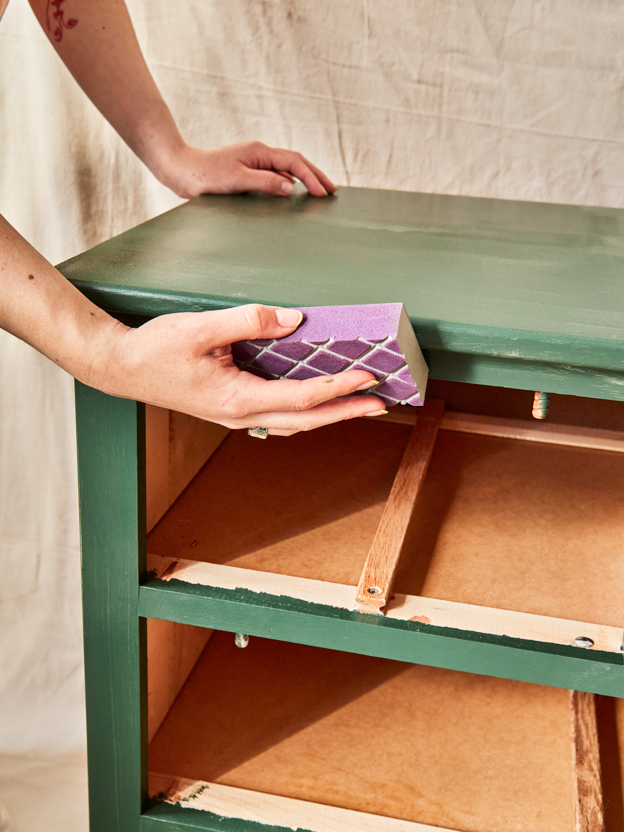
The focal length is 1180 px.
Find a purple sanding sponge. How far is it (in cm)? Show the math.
Pixel: (345, 350)
Edges: (232, 345), (422, 353)
Size in pixels = √((422 − 232)² + (353 − 345)²) = 190 px
Real size ≈ 11.0 cm
Distance from the camera = focal length × real size ÷ size in pixels = 1180 × 11.0 ÷ 190 = 68.3 cm
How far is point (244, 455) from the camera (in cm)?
99.7
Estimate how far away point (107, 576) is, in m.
0.80
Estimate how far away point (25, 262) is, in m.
0.72
